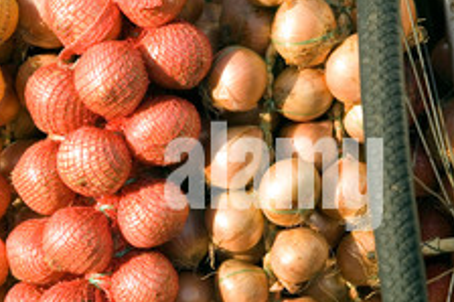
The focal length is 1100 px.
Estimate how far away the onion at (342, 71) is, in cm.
284.2
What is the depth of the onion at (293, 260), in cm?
283.0
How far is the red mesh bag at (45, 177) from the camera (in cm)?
278.7
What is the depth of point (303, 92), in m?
2.92
